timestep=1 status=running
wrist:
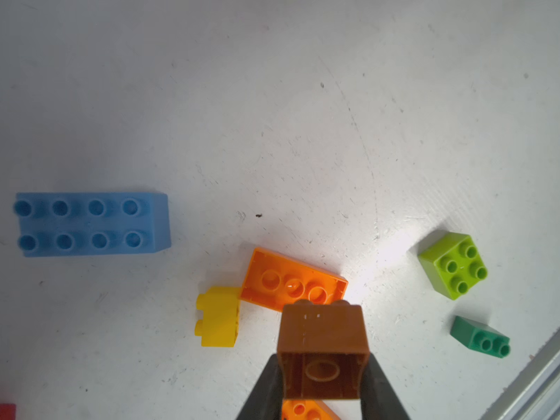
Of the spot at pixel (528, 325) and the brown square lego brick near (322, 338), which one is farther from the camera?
The spot at pixel (528, 325) lies farther out.
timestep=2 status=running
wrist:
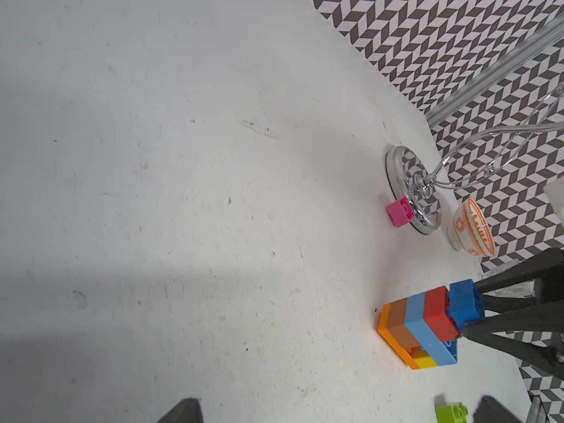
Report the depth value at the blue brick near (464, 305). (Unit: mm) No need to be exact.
Its depth is about 203 mm.
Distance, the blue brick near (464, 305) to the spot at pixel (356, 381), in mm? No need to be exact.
Roughly 107 mm.
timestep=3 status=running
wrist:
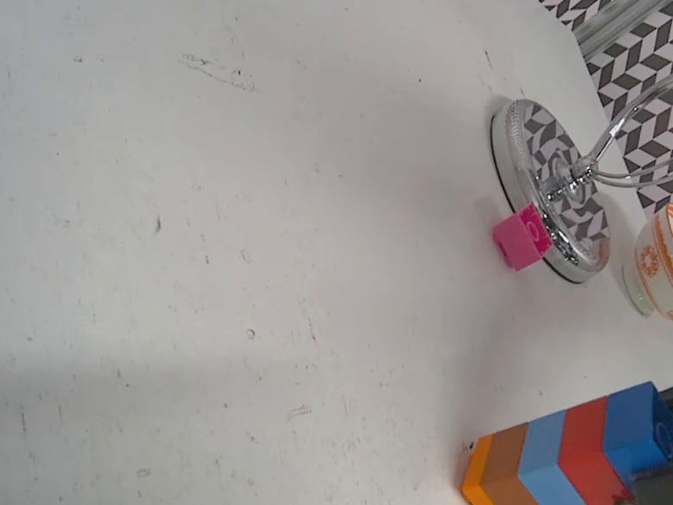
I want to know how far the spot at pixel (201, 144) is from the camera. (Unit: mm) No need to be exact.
Looks like 237 mm.
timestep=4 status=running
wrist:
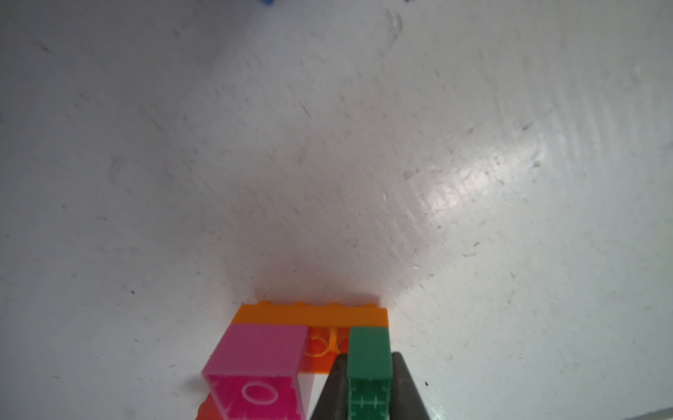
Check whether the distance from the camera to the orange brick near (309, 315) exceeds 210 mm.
no
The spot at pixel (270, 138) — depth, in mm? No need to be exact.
About 73 mm.
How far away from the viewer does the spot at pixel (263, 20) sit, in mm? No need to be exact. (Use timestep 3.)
The depth is 301 mm.
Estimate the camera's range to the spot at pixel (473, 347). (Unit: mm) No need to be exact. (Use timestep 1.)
Looks like 145 mm.
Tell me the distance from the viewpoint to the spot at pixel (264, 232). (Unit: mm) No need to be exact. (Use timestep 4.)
90 mm or so.
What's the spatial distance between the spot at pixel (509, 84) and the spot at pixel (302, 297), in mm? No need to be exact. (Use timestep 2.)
Looks like 802 mm.
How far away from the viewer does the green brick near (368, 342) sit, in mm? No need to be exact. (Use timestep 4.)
The depth is 84 mm.
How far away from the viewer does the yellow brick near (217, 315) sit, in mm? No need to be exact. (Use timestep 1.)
The depth is 149 mm.
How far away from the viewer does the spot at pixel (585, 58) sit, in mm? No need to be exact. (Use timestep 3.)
I'd say 823 mm.
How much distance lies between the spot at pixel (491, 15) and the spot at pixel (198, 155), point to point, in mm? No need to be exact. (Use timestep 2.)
roughly 691 mm
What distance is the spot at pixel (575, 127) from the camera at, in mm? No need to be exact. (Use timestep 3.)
Maybe 627 mm.
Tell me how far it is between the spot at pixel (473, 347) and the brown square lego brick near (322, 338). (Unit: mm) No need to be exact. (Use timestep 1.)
That's roughly 147 mm.
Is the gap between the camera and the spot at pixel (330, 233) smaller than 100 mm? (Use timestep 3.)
no
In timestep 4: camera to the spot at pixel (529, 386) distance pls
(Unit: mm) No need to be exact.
I'd estimate 132 mm.
